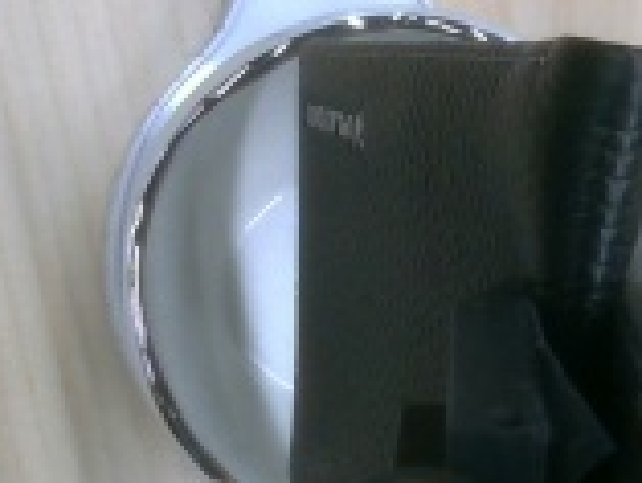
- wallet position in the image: (431, 276)
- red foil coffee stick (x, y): Not in this picture
